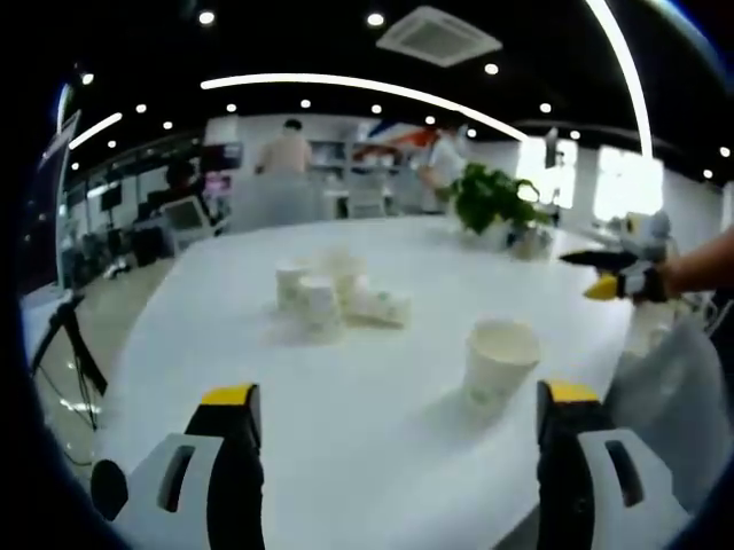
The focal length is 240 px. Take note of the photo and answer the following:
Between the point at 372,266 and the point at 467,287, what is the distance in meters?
0.24

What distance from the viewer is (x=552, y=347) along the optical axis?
33.0cm

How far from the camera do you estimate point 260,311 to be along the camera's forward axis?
393 mm

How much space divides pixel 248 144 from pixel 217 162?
2.29 meters

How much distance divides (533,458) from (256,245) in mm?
909

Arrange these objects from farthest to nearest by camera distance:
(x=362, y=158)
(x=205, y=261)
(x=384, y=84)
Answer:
(x=362, y=158)
(x=384, y=84)
(x=205, y=261)

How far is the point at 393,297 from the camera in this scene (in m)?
0.36

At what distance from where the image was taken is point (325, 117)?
14.033 ft

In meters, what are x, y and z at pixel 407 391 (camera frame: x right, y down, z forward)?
(0.018, 0.126, 0.261)

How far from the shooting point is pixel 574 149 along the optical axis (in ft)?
12.06

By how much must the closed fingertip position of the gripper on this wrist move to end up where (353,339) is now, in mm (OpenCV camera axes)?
(-52, 34, 221)

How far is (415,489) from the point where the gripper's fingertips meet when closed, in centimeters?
13.0

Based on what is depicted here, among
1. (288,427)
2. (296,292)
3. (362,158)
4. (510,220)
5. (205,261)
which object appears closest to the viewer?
(288,427)

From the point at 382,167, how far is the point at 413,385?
5.51m

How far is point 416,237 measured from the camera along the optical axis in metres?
0.93

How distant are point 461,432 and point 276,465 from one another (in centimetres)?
18.3

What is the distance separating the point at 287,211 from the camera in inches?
41.21

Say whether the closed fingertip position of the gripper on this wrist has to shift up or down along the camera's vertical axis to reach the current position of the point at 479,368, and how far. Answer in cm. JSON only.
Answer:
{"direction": "down", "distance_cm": 2.8}

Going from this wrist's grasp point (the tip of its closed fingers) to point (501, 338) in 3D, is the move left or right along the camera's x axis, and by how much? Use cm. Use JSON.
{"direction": "right", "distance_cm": 11.5}

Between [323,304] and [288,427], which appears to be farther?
[323,304]

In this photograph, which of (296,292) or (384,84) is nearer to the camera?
(296,292)

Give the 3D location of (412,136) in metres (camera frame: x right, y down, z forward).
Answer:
(0.516, -3.642, 5.383)

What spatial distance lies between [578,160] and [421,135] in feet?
12.88

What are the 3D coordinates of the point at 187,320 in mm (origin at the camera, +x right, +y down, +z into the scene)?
(-381, 72, 333)

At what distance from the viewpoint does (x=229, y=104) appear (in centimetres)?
282.9

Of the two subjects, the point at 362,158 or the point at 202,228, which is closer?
the point at 202,228

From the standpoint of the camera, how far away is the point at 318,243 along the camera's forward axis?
2.630 ft
